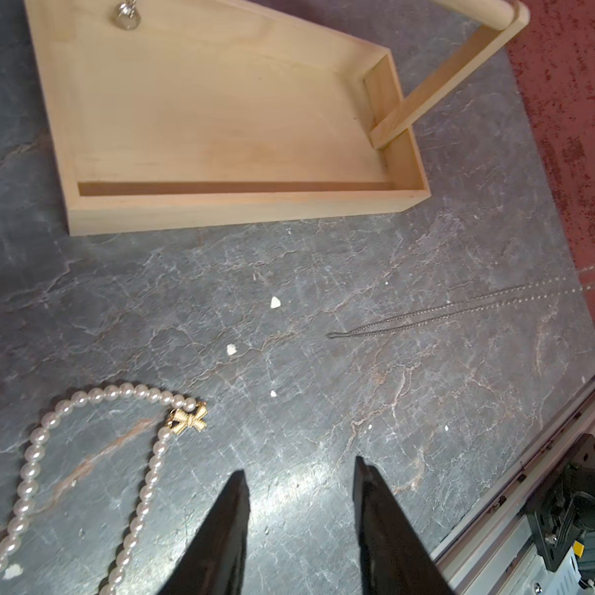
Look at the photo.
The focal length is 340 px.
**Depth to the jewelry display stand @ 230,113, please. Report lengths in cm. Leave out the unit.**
26.7

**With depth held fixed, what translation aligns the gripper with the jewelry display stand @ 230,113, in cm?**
left: 5.9 / up: 8.8

